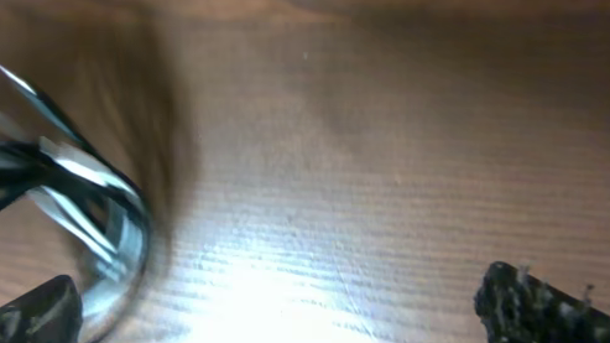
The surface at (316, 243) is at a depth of 22.0 centimeters.
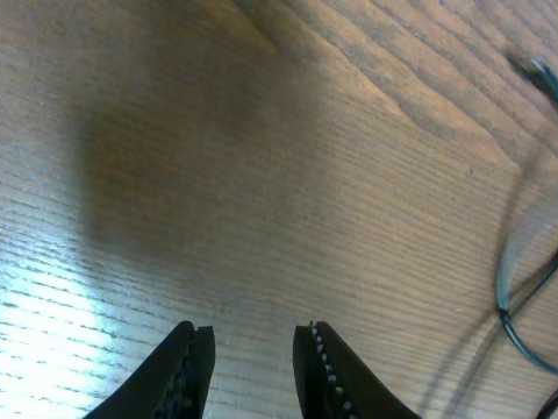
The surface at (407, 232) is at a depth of 20.0 centimeters.
